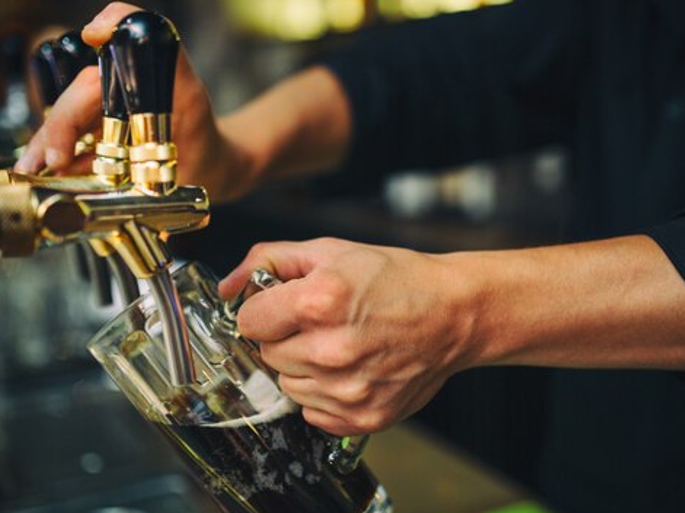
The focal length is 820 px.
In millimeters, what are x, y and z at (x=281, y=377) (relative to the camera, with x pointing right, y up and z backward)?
(-41, -81, -552)

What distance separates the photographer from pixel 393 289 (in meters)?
0.55

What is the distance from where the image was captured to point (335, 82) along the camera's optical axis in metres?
1.15

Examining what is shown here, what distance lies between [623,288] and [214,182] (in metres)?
0.42

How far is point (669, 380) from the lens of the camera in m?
0.96

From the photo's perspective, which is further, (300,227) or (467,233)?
(300,227)

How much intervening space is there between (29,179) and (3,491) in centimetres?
92

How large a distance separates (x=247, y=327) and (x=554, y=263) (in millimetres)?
236

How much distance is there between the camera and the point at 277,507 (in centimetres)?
55

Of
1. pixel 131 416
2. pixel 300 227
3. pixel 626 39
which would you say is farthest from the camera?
pixel 300 227

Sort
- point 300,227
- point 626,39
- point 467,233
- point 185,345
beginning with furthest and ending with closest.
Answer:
point 300,227 → point 467,233 → point 626,39 → point 185,345

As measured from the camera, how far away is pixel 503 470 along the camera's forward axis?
207 centimetres

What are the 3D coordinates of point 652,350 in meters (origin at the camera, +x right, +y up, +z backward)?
(0.24, -0.07, -0.64)

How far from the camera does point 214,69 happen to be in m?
4.03

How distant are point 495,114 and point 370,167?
22cm

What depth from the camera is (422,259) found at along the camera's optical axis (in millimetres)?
567

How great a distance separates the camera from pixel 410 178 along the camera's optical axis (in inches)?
108

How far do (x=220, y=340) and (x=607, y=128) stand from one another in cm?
76

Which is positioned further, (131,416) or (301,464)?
(131,416)

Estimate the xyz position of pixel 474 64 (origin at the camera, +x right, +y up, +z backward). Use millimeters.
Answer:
(200, 290, -1245)

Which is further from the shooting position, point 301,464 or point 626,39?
point 626,39

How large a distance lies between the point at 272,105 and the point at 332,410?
0.58 meters

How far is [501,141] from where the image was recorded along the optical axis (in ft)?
4.35
